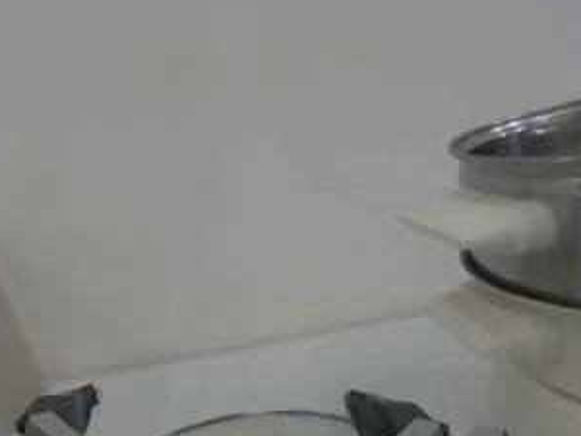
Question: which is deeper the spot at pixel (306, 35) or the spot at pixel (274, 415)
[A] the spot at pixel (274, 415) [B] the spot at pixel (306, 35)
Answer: [B]

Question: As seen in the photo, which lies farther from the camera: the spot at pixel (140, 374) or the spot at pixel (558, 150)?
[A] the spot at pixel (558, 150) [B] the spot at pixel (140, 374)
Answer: [B]

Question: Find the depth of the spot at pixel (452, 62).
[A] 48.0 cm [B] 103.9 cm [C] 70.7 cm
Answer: [C]

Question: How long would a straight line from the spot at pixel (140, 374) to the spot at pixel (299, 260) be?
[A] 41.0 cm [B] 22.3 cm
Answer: [B]

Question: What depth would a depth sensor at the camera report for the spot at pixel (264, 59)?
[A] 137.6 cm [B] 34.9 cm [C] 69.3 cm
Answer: [C]

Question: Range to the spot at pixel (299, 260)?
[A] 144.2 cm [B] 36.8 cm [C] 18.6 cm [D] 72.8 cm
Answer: [D]

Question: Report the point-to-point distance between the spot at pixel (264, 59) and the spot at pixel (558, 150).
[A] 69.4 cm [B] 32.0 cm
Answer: [B]

